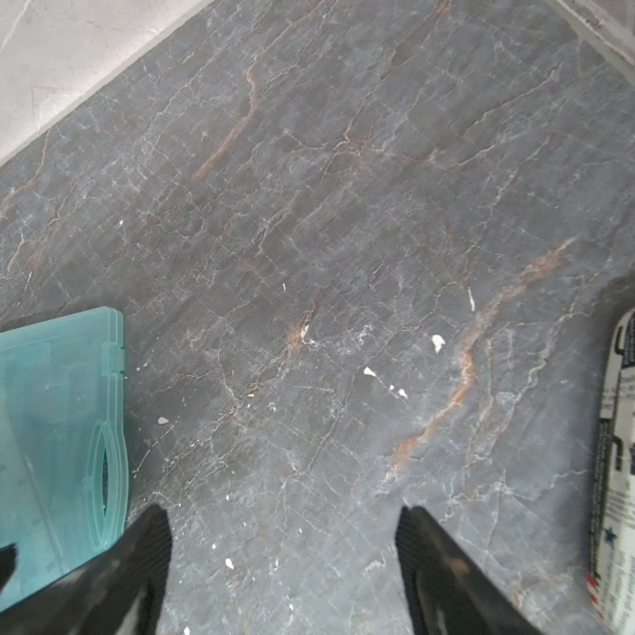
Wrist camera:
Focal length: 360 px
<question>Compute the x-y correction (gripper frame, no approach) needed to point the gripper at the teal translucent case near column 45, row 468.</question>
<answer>Left by 0.205 m / down by 0.149 m</answer>
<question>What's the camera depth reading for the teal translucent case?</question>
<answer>0.296 m</answer>
